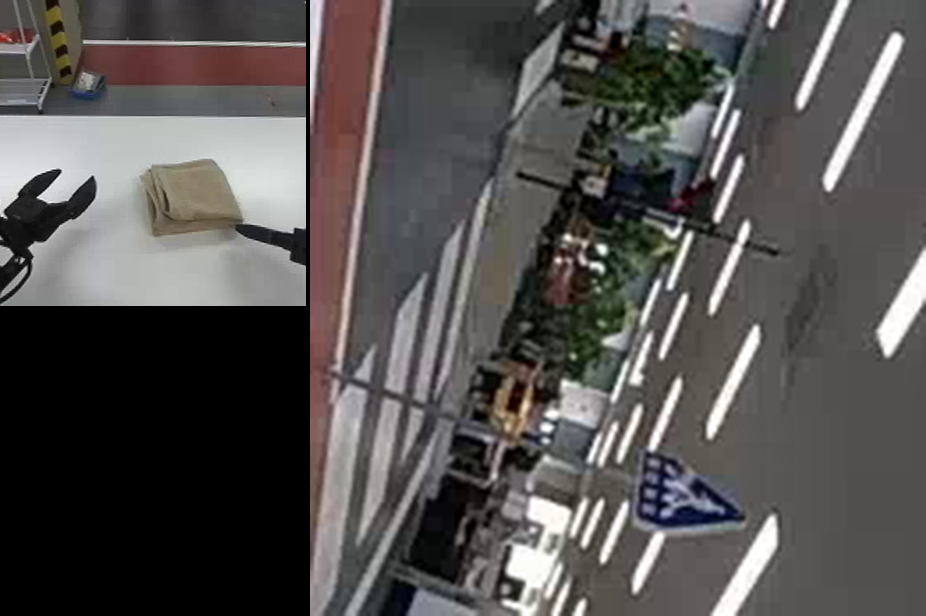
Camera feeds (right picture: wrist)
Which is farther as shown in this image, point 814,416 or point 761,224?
point 761,224

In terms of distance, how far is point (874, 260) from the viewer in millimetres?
5157

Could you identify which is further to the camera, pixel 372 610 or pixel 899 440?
pixel 372 610

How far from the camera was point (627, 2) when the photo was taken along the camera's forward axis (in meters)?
9.200

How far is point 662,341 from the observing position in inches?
522.83

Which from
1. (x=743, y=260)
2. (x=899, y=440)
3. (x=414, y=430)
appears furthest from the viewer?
(x=743, y=260)

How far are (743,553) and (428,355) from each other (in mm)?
2798

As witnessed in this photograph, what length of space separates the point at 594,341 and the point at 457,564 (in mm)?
3772

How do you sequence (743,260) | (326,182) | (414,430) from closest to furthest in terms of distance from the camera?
(326,182)
(414,430)
(743,260)

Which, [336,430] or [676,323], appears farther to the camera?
[676,323]

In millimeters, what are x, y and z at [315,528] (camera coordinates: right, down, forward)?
(-1798, 1330, 4374)

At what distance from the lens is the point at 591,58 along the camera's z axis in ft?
30.413

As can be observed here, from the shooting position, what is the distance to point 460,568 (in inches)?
380.27

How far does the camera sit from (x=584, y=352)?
1145.1 centimetres

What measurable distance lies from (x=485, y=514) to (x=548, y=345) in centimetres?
256.9

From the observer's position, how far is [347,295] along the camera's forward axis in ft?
11.917

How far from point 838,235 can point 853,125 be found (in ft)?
3.308

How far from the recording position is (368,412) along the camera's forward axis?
15.459ft

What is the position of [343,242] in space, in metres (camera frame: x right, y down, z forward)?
(-1.250, -0.297, 3.340)

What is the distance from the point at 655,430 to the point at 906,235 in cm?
681.6

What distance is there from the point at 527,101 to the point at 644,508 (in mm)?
4876

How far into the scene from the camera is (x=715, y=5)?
601.76 inches

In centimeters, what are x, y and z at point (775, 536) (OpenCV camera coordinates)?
(96.9, 146.0, 526.4)
